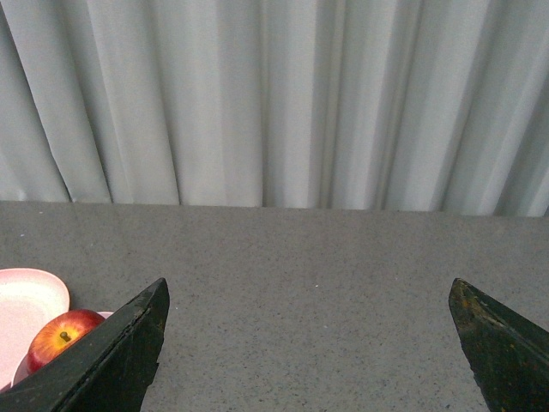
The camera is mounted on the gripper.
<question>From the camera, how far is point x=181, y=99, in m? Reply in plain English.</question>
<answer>Somewhere near 0.595 m.</answer>
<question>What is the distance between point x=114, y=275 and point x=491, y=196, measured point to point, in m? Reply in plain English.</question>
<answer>It's about 0.708 m.</answer>
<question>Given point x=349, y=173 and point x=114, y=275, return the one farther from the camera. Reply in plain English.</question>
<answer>Point x=349, y=173 is the farther one.</answer>
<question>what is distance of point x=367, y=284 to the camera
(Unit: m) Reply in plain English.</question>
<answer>Somewhere near 0.503 m.</answer>
